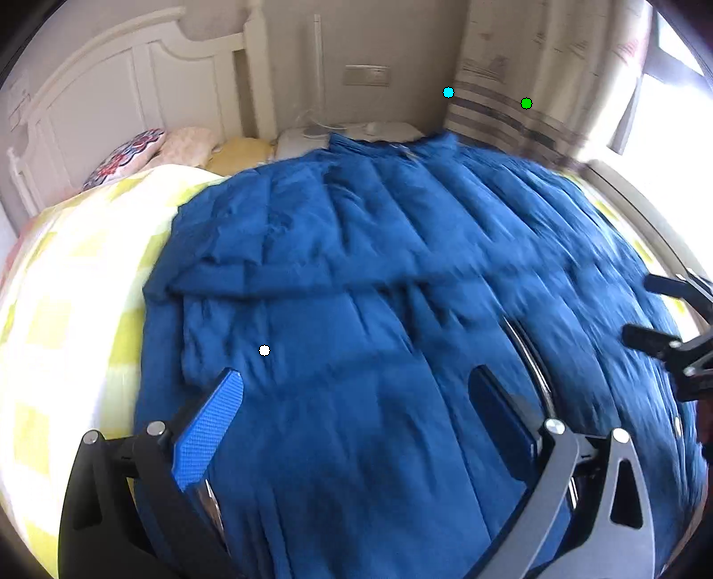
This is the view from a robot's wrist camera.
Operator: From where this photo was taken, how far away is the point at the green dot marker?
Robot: Approx. 49.9 cm
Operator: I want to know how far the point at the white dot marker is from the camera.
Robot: Approx. 13.7 cm
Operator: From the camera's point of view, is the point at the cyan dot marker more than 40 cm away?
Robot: Yes
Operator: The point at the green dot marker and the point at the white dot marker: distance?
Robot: Approx. 81.9 cm
